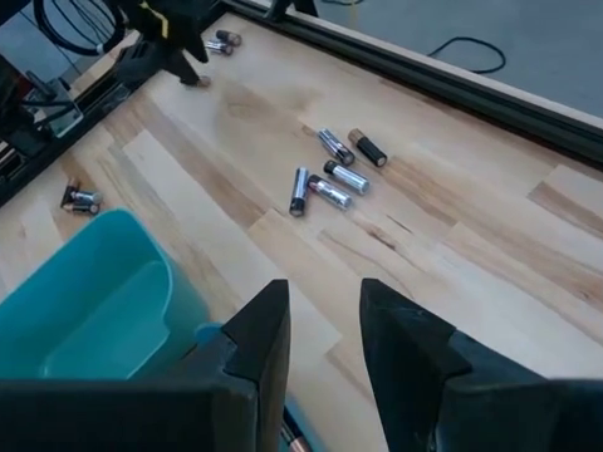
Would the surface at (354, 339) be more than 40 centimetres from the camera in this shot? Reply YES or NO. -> NO
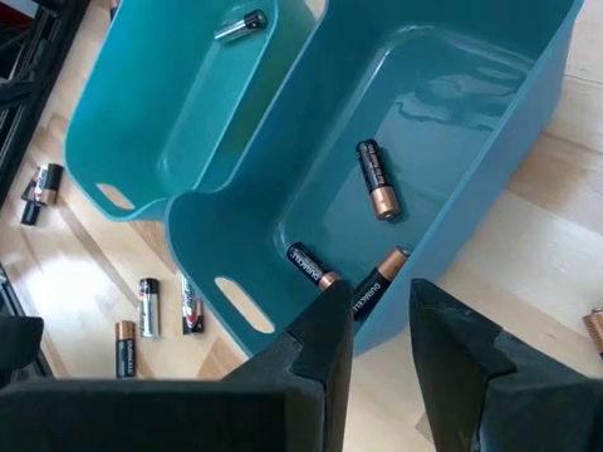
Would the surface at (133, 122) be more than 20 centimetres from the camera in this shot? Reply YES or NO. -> YES
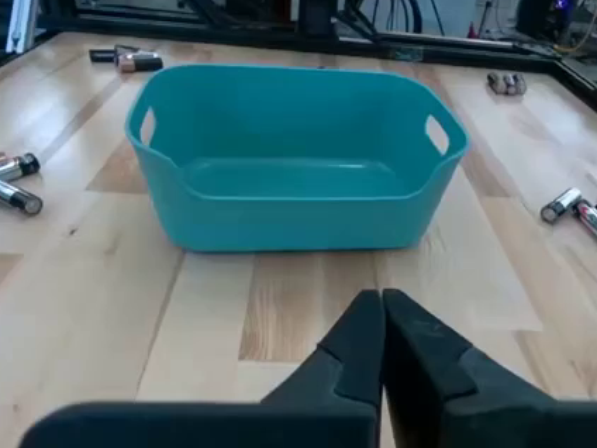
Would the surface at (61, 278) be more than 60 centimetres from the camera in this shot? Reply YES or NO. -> NO
